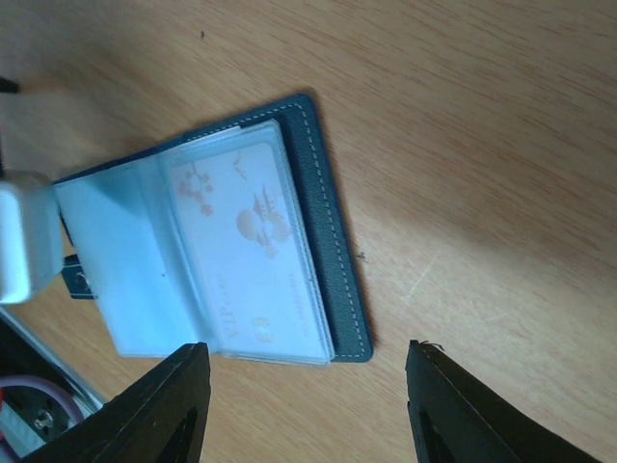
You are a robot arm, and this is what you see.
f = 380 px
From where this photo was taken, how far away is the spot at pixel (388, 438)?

~16.0 cm

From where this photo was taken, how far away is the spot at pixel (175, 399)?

~7.5 cm

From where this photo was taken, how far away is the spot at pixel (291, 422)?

~18.3 cm

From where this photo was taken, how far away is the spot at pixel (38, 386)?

~26.4 cm

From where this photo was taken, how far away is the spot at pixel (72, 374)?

~26.6 cm

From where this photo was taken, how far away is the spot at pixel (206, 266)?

~16.4 cm

